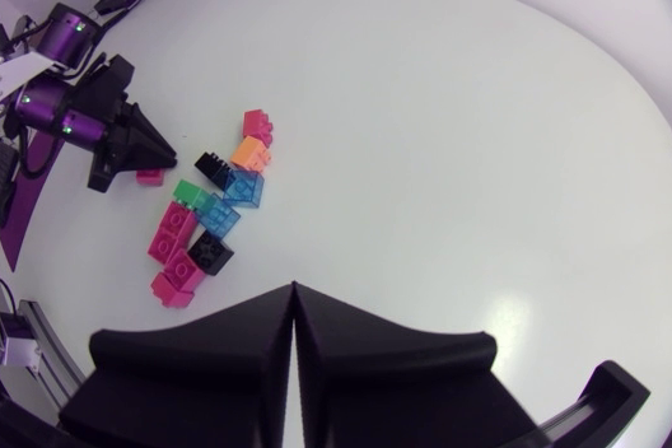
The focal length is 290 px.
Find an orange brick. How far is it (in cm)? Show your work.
Location: (251, 157)
Edges: (238, 146), (264, 165)
Size in the image = sqrt((264 - 238)^2 + (165 - 146)^2) = 32 px
True size ≈ 3.2 cm
Depth = focal length * true size / size in the image = 290 * 3.2 / 32 = 29.0 cm
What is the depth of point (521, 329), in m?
0.191
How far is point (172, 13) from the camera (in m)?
0.494
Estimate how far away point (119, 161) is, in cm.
23.8
